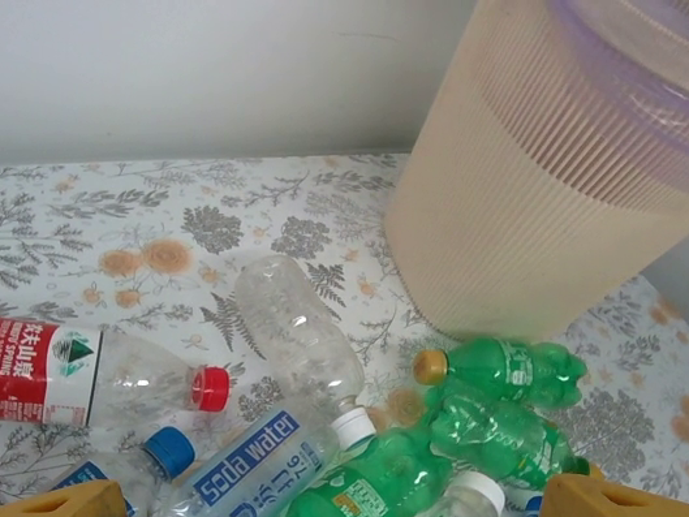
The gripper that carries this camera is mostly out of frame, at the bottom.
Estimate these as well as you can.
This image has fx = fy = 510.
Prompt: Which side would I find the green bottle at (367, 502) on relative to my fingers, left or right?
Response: right

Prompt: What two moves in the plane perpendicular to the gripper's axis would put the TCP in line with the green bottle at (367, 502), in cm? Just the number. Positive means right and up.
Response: [2.4, -17.0]

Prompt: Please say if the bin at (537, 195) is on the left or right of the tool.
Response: right

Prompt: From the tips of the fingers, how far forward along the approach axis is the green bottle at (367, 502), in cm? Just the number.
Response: 16.7

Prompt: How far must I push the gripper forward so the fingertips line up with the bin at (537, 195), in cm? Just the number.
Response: 31.2

